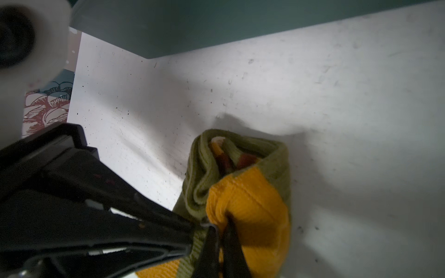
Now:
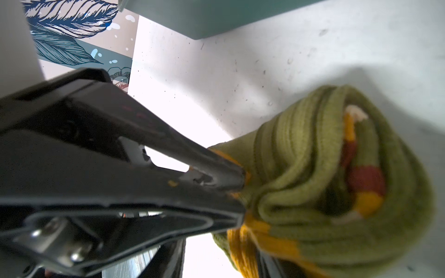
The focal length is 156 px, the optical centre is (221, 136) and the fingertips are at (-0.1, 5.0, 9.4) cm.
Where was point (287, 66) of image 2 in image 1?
[228, 86]
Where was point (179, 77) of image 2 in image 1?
[132, 94]
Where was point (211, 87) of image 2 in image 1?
[165, 103]
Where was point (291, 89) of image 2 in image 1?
[232, 104]
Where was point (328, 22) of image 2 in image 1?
[253, 54]
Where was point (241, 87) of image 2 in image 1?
[193, 103]
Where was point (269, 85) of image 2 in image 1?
[216, 101]
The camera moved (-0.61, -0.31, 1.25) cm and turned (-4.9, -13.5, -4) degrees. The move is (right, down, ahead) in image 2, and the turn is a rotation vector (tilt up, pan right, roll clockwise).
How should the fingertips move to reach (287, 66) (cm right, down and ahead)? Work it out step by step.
Match in image 1: (228, 86)
Lens distortion: small
With the camera's turn undone = (228, 86) rotated by (4.9, 13.5, 4) degrees = (271, 70)
Disparity in x = 271 - 287 = -16 px
Pixels from centre = 271 - 221 = 50 px
Depth = (focal length * move right - pixels from centre * move ahead) / disparity = (156 * (-0.61) - 50 * 1.25) / (-16) = (-95.16 - 62.5) / (-16) = -157.66 / (-16) = 9.9 cm
Right of the camera ≈ 4.2 cm
Down from the camera ≈ -4.2 cm
From the fingertips = (right, down, depth) - fingertips = (4.2, -4.2, 9.9) - (-0.1, 5.0, 9.4) = (4.3, -9.2, 0.5) cm
If I closed now, would that point be between the fingertips? no
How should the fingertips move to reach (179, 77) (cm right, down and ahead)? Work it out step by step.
Match in image 1: (132, 94)
Lens distortion: small
With the camera's turn undone = (132, 94) rotated by (4.9, 13.5, 4) degrees = (177, 80)
Disparity in y = 80 - 77 = 3 px, too small to triangulate
Depth by eye ≈ 22.6 cm
Right of the camera ≈ -6.1 cm
Down from the camera ≈ -8.0 cm
From the fingertips = (right, down, depth) - fingertips = (-6.1, -8.0, 22.6) - (-0.1, 5.0, 9.4) = (-6.0, -13.0, 13.2) cm
If I closed now, would that point be between the fingertips? no
